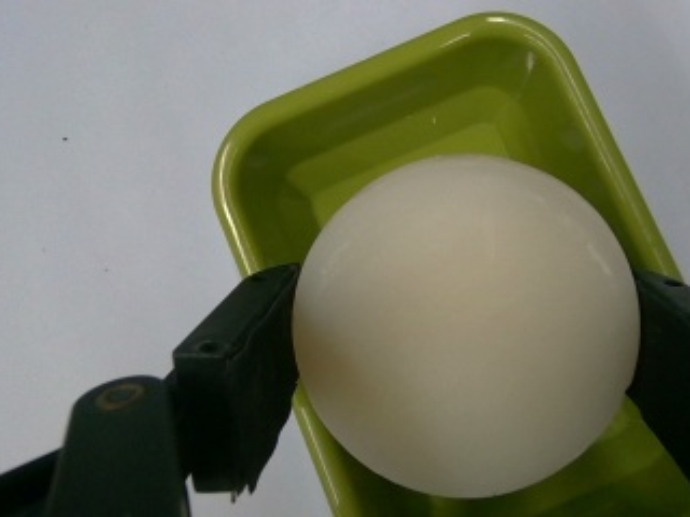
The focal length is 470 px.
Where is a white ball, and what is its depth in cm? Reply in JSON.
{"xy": [466, 322], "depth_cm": 6.8}
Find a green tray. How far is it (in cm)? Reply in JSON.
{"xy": [473, 91], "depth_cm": 12.8}
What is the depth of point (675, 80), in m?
0.14
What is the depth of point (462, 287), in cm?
6.7
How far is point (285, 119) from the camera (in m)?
0.11
